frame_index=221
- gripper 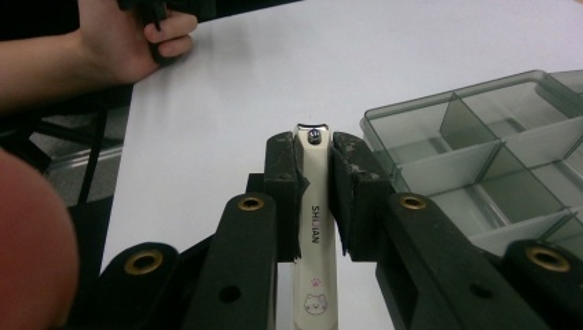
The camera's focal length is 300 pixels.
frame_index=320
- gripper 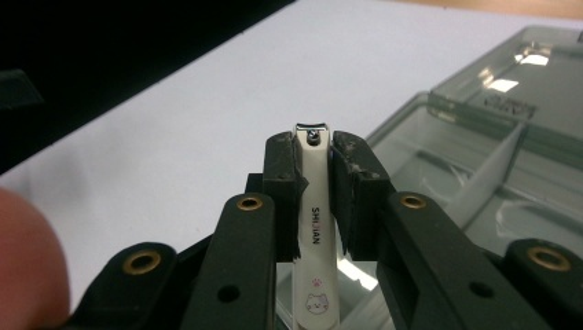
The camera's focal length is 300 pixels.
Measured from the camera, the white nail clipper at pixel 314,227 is 9.4 cm away.
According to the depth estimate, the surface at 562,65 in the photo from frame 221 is 26.4 cm from the camera.
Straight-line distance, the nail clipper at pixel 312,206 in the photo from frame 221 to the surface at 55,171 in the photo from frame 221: 150.3 cm.
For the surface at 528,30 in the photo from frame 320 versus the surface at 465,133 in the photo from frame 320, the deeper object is the surface at 528,30 in the photo from frame 320.
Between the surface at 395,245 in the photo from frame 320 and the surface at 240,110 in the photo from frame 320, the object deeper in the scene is the surface at 240,110 in the photo from frame 320.
